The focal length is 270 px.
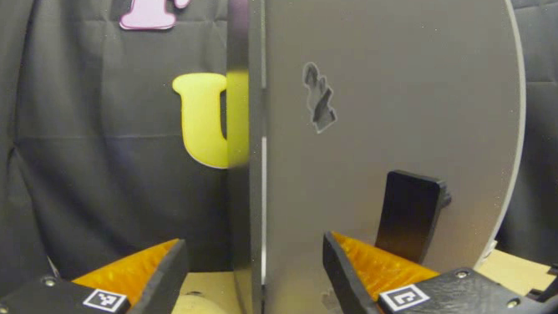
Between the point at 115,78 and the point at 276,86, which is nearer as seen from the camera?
the point at 276,86

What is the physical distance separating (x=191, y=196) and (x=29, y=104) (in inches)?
22.50

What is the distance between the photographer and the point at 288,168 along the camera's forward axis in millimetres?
280

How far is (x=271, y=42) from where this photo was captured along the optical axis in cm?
27.1

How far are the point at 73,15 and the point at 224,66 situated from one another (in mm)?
529

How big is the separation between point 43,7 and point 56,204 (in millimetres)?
699

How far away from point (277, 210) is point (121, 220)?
587 millimetres

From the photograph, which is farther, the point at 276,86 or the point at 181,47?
the point at 181,47

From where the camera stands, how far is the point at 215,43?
715 mm

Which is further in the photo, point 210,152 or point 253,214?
point 210,152

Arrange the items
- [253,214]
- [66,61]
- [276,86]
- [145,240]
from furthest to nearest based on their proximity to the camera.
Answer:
[145,240], [66,61], [253,214], [276,86]

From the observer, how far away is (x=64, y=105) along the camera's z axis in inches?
21.62

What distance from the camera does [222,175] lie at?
2.491ft

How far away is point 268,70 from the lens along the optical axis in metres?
0.288

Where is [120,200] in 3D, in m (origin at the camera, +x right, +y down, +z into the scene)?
(-0.436, 0.159, 0.655)

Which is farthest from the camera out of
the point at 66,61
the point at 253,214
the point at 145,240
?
the point at 145,240

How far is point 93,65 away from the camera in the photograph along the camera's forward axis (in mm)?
576

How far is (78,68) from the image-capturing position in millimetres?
555

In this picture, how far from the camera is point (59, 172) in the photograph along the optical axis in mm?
561

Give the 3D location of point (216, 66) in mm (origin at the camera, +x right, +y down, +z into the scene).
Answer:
(-182, -301, 727)

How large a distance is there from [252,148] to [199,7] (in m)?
0.663

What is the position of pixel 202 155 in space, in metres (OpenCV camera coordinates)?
(-0.214, 0.000, 0.734)

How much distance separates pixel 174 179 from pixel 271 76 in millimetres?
545
